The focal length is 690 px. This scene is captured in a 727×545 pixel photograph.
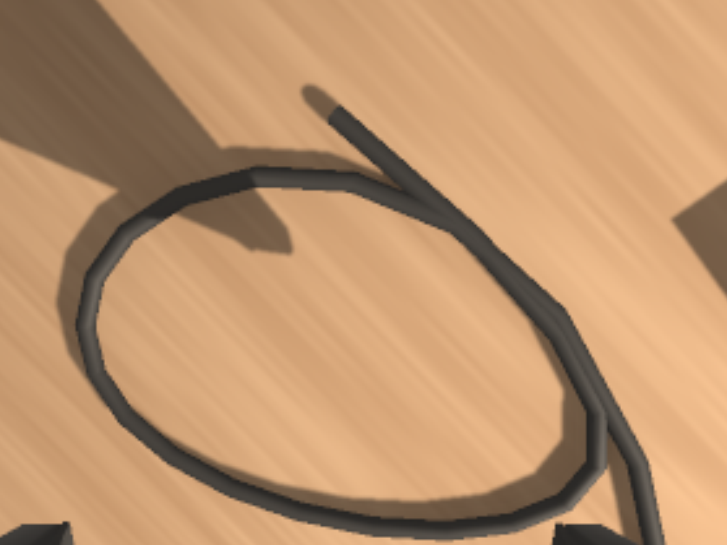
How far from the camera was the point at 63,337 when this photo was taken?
15.2 centimetres

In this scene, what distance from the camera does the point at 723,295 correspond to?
142mm

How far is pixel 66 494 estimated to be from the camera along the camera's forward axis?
15.5 centimetres

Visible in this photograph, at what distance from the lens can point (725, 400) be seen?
0.472 feet

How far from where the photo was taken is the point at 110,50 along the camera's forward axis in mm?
146
